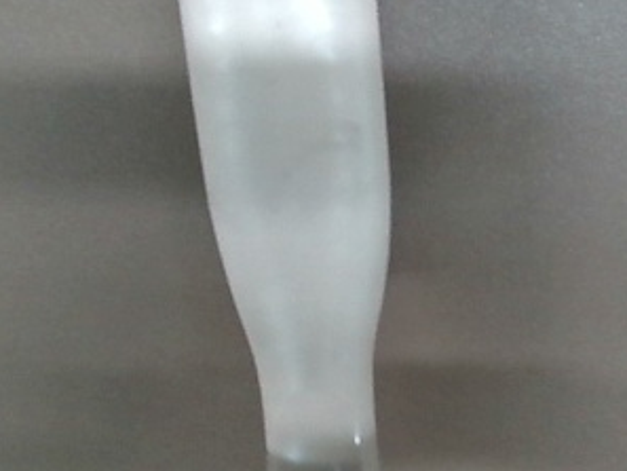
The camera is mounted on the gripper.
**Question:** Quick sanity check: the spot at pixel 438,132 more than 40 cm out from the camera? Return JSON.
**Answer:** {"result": false}

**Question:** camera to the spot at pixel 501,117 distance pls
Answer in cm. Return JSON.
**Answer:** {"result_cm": 19.7}

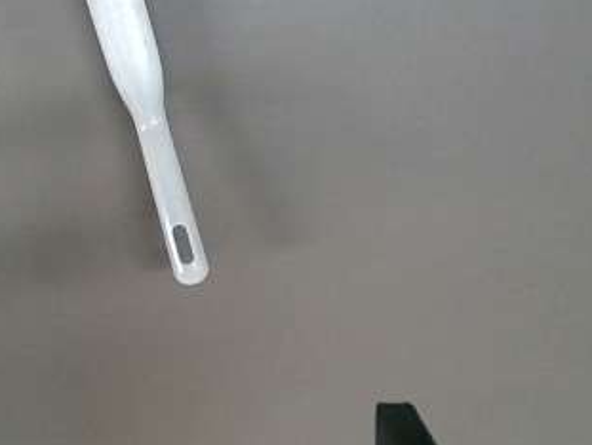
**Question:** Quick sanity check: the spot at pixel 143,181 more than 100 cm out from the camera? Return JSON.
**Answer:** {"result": false}

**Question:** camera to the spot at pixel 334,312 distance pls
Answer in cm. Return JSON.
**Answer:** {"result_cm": 61.9}

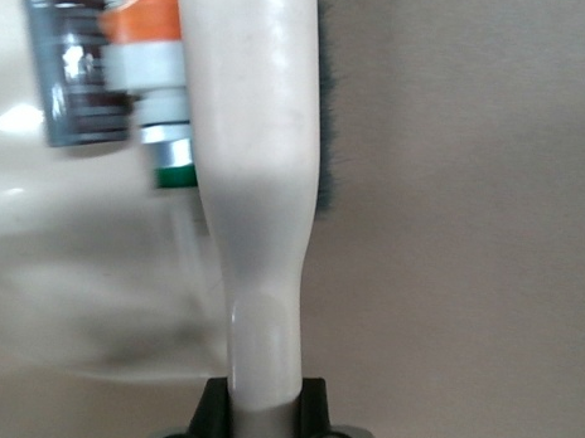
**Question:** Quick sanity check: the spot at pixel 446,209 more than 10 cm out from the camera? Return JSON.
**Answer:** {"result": true}

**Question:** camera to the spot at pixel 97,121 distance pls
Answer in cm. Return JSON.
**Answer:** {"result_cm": 18.1}

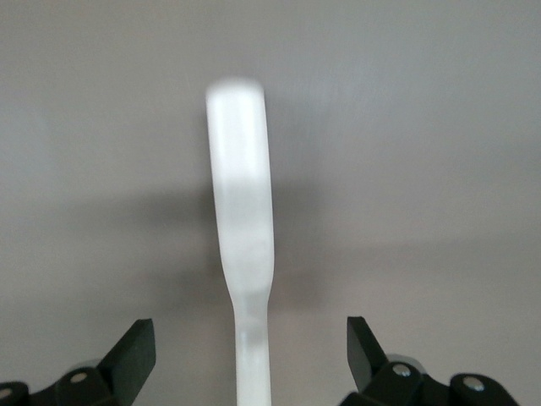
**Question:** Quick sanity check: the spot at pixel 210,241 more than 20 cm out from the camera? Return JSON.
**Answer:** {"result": true}

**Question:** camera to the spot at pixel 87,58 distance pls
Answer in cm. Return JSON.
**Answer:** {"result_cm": 24.1}

